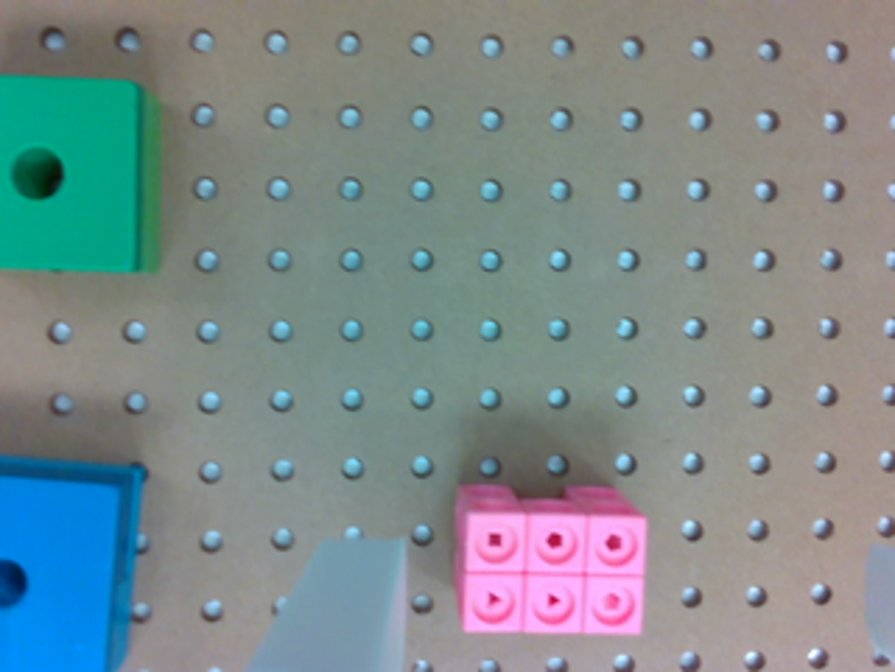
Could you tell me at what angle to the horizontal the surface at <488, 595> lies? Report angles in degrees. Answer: 10
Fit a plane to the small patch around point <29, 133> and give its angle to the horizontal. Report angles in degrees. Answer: 1
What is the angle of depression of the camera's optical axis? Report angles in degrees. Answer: 85
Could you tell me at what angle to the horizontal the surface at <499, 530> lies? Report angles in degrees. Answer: 14
